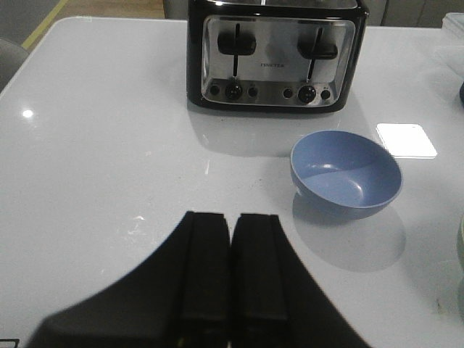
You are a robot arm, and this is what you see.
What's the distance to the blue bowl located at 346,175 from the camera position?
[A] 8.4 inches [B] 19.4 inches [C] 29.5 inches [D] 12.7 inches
B
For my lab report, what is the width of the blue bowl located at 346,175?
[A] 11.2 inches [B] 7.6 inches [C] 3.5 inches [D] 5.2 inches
D
